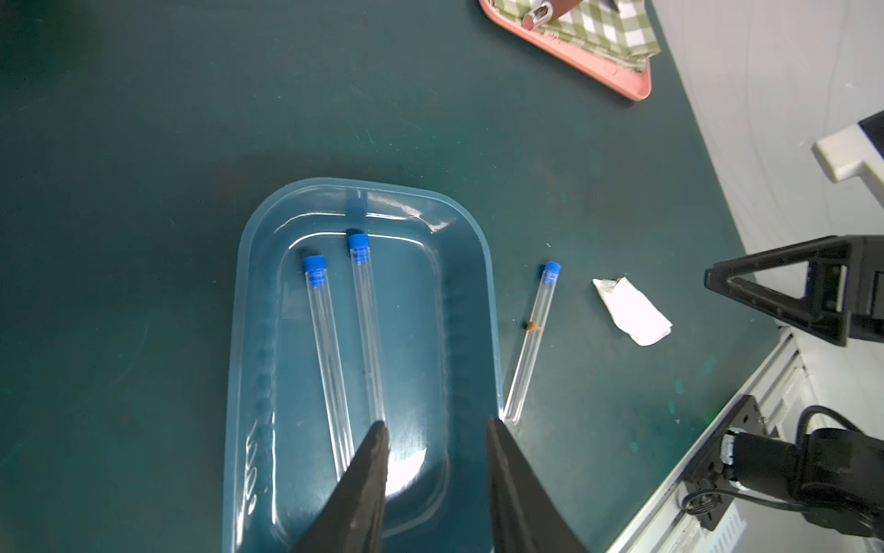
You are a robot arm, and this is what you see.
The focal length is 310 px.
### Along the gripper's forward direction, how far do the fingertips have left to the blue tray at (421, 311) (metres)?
0.162

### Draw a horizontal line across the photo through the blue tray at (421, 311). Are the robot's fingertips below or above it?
below

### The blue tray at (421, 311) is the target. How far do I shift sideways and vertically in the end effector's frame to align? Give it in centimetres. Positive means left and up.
[+1.5, -6.6]

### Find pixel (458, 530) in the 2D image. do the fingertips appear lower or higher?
higher

